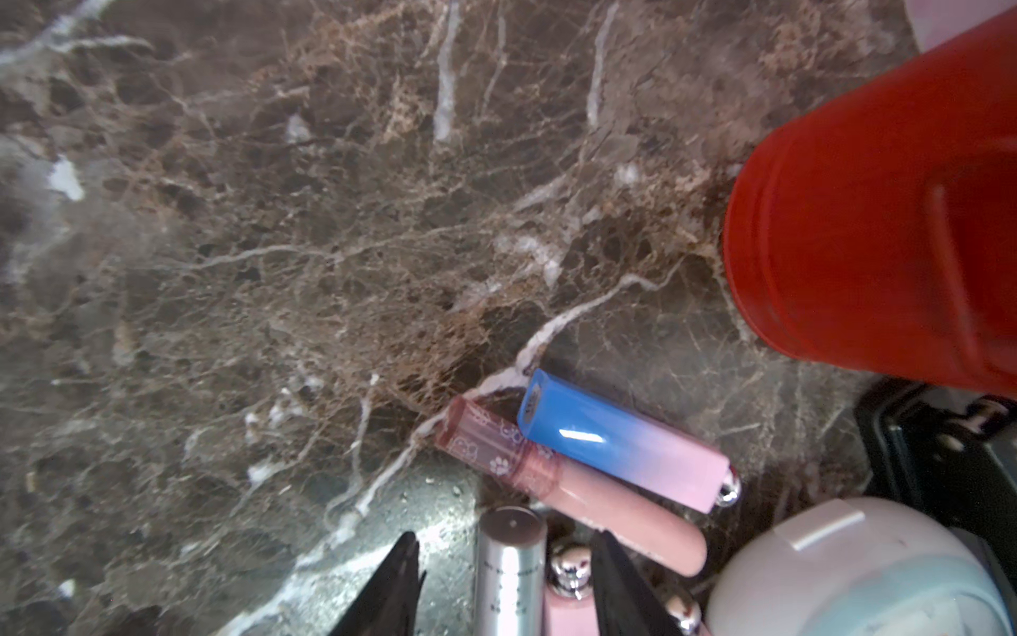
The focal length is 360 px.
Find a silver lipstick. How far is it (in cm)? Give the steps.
Pixel: (509, 550)
Edges: (476, 570), (544, 573)
Size in the image = √((544 − 476)² + (573 − 570)²) = 68 px
Physical size ≈ 2.2 cm
Depth = focal length × physical size / size in the image = 360 × 2.2 / 68 = 11.6 cm
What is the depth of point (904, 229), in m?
0.08
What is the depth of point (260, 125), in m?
0.11
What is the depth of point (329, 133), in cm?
11.6
